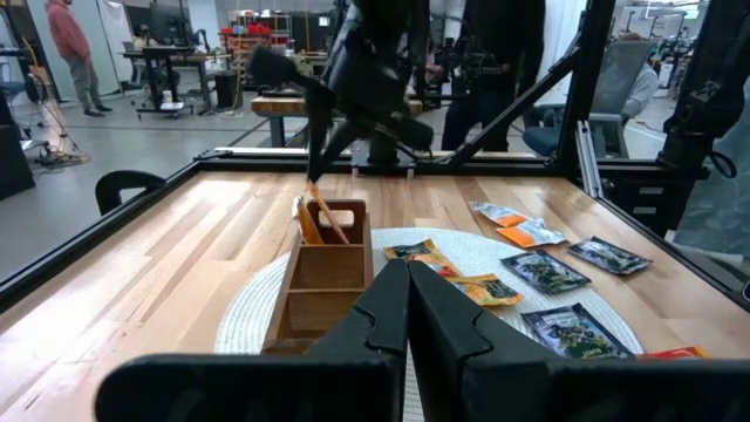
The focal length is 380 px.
How big is the gap between the gripper tips and the wooden box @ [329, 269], in centimetres? 27.9 cm
